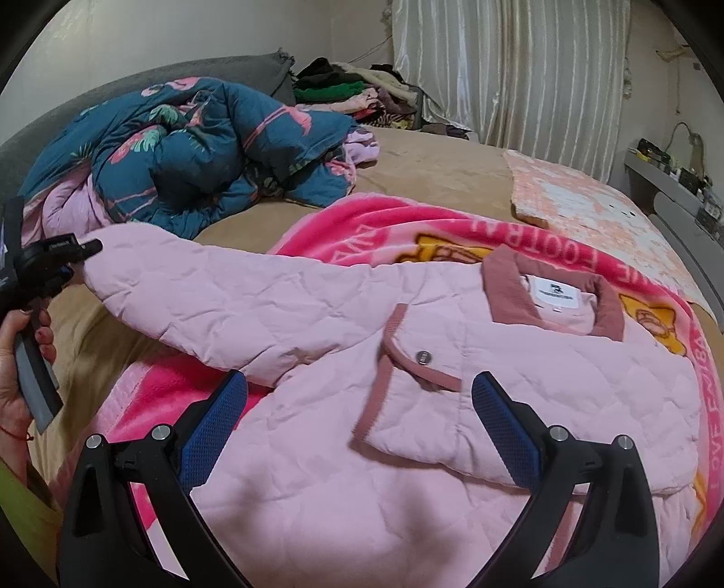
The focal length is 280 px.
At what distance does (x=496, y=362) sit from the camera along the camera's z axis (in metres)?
0.220

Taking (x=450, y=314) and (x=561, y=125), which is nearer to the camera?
(x=450, y=314)

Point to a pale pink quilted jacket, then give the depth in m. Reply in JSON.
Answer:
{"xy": [453, 362], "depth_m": 0.227}

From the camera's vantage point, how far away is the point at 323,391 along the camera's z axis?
0.752ft

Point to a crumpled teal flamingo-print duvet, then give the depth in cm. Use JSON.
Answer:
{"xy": [204, 149], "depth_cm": 48.7}

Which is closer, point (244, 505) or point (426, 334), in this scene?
point (244, 505)

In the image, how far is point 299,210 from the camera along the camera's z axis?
59.8 cm

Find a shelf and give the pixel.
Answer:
[667, 181]

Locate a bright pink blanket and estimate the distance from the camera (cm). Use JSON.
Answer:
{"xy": [407, 235], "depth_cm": 45.0}

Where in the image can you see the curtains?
(507, 68)

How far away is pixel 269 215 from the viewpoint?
586 millimetres

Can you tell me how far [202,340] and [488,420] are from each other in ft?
0.847

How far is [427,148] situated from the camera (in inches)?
40.62

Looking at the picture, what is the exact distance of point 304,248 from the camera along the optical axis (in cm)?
43.9

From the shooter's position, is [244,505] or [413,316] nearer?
[244,505]

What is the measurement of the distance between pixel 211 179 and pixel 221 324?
1.487ft

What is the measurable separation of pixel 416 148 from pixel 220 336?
106.9 centimetres

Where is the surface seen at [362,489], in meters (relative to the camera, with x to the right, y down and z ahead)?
(0.002, 0.142, 0.170)

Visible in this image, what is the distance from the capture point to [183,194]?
1.733ft

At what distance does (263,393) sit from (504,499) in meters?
0.241

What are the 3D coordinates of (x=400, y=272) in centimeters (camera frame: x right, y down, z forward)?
(5.2, -3.2, 35.3)

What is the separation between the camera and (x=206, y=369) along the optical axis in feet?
0.872

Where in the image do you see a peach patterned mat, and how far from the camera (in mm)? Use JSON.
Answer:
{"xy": [584, 204], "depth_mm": 671}
